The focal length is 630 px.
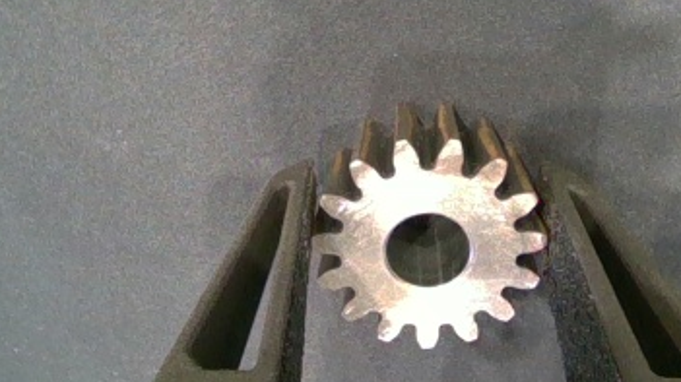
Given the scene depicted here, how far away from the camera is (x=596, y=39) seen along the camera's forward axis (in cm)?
11.8

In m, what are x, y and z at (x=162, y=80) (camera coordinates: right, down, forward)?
(-0.036, -0.022, 0.129)

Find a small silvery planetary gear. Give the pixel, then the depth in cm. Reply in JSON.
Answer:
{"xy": [429, 249], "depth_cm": 12.7}

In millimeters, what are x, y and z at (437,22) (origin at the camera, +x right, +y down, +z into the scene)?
(19, -32, 119)

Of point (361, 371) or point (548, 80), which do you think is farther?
point (361, 371)

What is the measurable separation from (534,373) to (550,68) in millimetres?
74

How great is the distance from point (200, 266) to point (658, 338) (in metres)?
0.097

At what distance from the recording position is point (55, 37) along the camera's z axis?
0.417ft

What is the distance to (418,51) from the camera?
0.400ft

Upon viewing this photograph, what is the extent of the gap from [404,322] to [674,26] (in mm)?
77

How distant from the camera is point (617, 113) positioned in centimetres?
12.3

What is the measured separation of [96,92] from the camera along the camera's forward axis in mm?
131

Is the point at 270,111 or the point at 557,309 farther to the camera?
the point at 270,111

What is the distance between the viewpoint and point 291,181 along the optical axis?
117mm

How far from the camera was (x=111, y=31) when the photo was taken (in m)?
0.126

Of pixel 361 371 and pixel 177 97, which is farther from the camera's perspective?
pixel 361 371

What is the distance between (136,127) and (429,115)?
61 millimetres

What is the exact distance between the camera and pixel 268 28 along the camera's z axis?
0.402 feet
